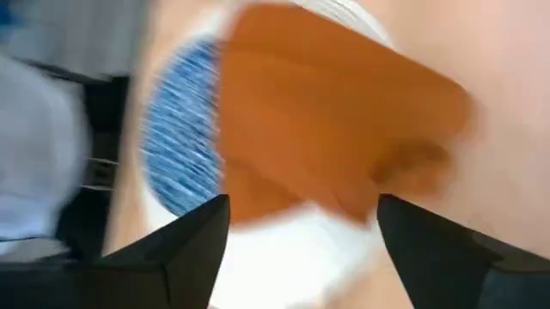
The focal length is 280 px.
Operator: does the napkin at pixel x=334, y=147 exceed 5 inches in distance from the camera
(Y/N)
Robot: Y
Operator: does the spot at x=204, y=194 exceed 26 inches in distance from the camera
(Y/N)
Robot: N
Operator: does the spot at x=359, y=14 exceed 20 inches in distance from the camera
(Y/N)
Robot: N
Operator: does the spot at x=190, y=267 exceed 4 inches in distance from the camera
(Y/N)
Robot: N
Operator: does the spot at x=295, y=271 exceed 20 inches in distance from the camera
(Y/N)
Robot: N
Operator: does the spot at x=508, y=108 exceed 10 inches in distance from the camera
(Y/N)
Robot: N
